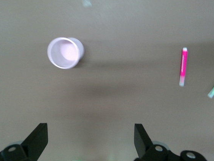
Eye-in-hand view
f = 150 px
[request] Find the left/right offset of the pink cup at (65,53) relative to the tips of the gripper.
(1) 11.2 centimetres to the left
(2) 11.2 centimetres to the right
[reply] 1
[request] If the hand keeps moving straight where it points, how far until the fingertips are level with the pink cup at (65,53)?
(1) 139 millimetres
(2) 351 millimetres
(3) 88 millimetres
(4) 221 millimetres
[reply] 2
